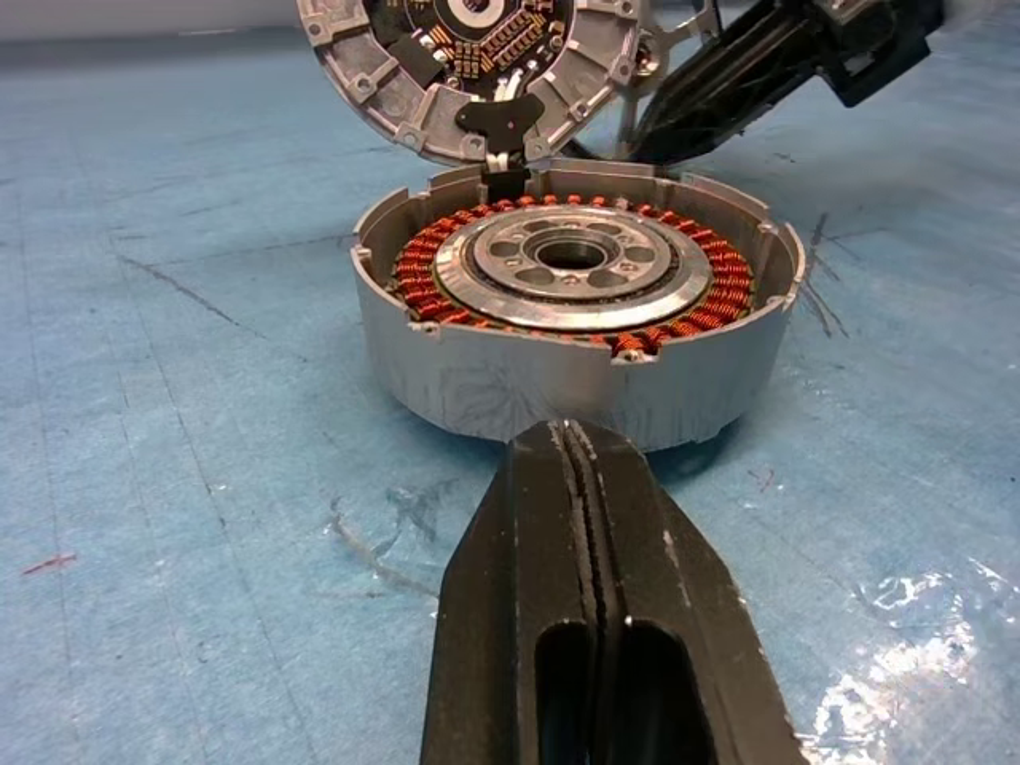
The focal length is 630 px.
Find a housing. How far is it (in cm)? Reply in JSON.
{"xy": [574, 303], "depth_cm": 13.0}
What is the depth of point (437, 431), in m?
0.139
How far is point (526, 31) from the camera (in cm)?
16.8
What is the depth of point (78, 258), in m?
0.201
